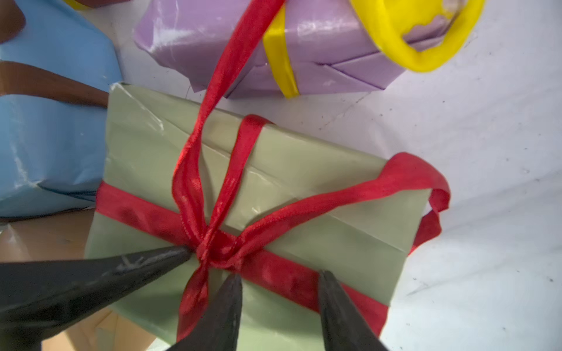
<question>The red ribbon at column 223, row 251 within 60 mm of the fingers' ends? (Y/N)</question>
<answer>Y</answer>
